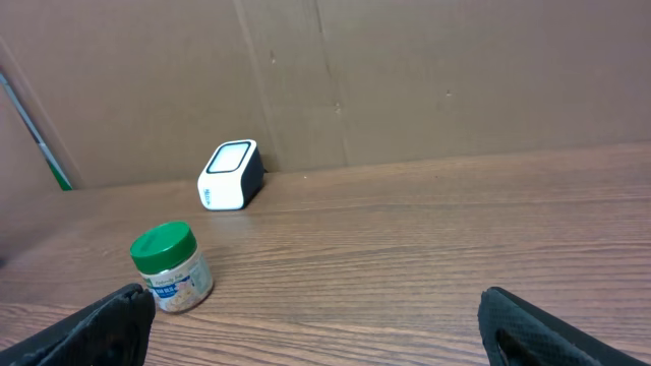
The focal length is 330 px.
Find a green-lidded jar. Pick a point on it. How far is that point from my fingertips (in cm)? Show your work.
Where the fingertips would meet: at (321, 302), depth ≈ 9.5 cm
Green-lidded jar: at (168, 258), depth ≈ 34.4 cm
Forward = object depth − fingertip depth = 34.4 − 9.5 = 24.9 cm
Right of the fingertips ≈ -16.2 cm
Down from the fingertips ≈ 4.6 cm
Total distance = √(forward² + right² + down²) = √(24.9² + (-16.2)² + 4.6²) = 30.1 cm
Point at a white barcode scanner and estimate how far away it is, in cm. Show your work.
Pixel: (229, 184)
Edges: (198, 180), (264, 171)
Apparent size = √((264 − 198)² + (180 − 171)²) = 67 px
Actual size ≈ 12.0 cm
Distance = focal length × actual size ÷ apparent size = 330 × 12.0 ÷ 67 = 59.1 cm
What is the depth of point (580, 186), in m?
0.432
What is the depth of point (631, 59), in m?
0.463
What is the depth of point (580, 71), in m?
0.485
